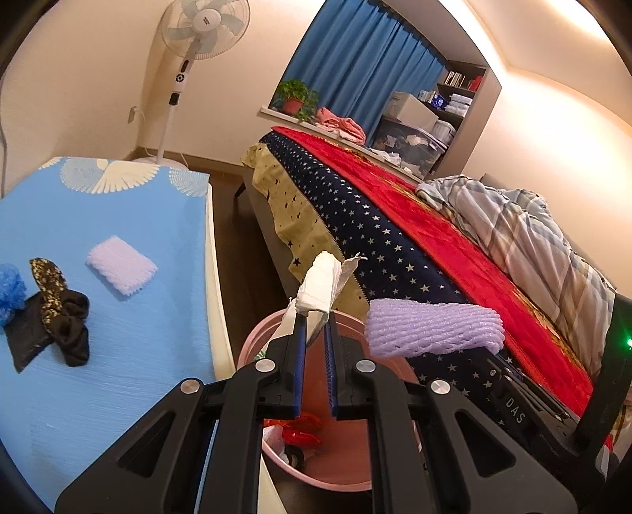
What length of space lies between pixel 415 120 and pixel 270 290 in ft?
7.557

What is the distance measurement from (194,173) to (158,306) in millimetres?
398

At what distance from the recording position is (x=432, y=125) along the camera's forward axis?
2.180 metres

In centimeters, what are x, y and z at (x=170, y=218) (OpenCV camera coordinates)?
(-23.8, -6.6, 34.3)

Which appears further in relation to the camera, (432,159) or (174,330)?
(432,159)

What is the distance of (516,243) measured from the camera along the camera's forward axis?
547 millimetres

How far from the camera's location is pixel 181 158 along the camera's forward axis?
1.277 m

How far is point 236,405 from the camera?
5.6 centimetres

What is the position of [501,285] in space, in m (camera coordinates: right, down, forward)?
(0.357, 0.052, 0.367)

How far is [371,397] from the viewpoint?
6.4 cm

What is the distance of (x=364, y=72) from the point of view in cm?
189.2

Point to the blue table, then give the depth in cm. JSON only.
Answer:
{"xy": [130, 221], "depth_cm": 29.4}

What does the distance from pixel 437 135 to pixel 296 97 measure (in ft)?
5.313

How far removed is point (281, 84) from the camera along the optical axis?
4.781 feet

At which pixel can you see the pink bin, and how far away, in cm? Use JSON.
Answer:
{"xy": [358, 465], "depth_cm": 27.0}

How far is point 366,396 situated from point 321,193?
516mm

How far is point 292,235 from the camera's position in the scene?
0.618 metres

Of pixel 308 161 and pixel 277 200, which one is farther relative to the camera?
pixel 277 200

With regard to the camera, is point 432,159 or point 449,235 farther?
point 432,159

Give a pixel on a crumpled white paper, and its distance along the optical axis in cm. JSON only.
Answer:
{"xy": [318, 290], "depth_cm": 12.3}
